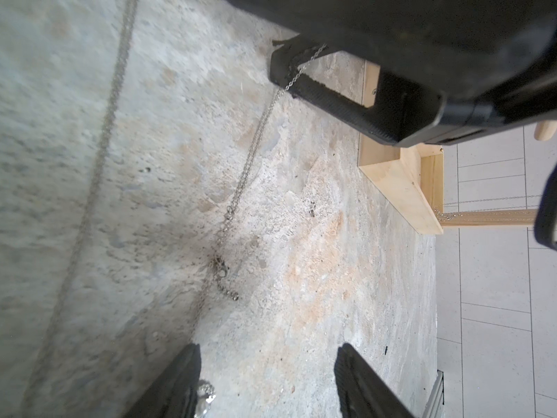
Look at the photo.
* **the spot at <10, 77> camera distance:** 6.0 cm.
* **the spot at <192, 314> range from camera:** 9.5 cm.
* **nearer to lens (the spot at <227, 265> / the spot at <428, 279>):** The spot at <227, 265>.
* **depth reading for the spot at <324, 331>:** 17.6 cm.
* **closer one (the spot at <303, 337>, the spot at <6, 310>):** The spot at <6, 310>.
